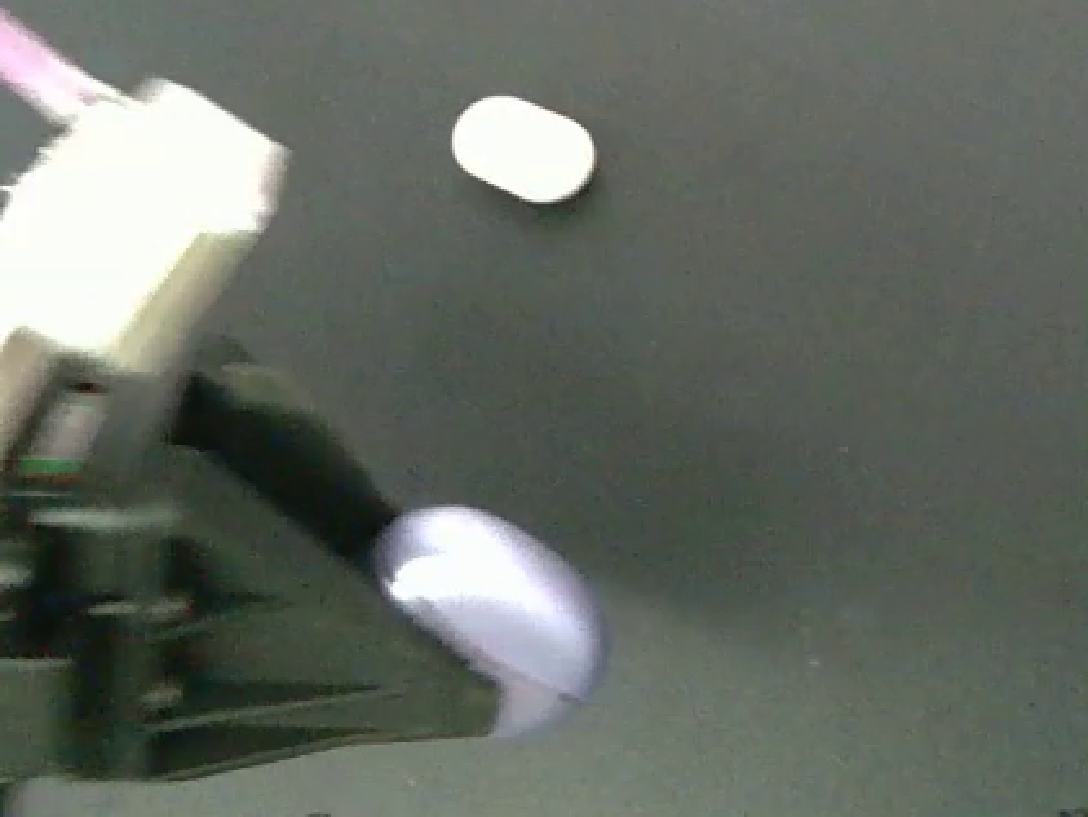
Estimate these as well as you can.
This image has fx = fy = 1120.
What gripper opening do I need for the small white pill-shaped capsule at pixel column 525, row 151? [centimetres]
Answer:
3.8 cm
the depth at the small white pill-shaped capsule at pixel column 525, row 151? [centimetres]
Answer:
47.2 cm
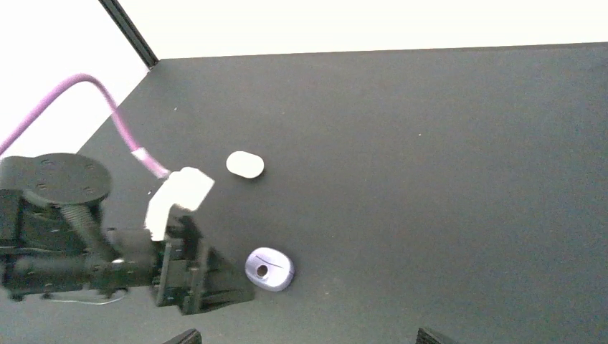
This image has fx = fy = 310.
the depth at the small white pill-shaped capsule at pixel column 244, row 163? [centimetres]
Answer:
49.7 cm
